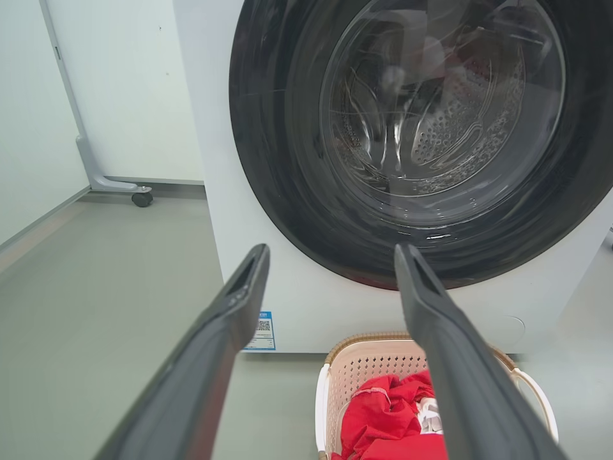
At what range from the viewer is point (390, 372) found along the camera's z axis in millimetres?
512

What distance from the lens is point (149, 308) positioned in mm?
783

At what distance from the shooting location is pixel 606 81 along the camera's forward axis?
32.6 cm

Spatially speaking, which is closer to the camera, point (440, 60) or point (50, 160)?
point (440, 60)

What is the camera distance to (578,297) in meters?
0.796

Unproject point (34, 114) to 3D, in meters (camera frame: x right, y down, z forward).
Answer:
(-0.779, -0.334, 0.931)

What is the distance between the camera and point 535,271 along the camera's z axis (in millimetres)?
474

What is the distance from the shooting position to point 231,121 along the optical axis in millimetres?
379

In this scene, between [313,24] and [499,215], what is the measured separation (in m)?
0.350

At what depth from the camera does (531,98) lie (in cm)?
37.7

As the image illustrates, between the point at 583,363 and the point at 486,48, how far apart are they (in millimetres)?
714

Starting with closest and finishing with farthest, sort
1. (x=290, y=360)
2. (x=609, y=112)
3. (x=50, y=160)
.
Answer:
(x=609, y=112)
(x=290, y=360)
(x=50, y=160)

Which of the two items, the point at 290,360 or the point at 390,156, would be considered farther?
the point at 290,360

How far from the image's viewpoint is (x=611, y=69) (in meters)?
0.319

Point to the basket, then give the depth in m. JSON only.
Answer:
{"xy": [368, 364], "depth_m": 0.509}

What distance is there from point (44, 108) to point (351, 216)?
3.459 feet

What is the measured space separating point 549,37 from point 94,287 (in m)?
1.048

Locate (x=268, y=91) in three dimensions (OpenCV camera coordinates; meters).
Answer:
(-0.041, -0.154, 0.356)
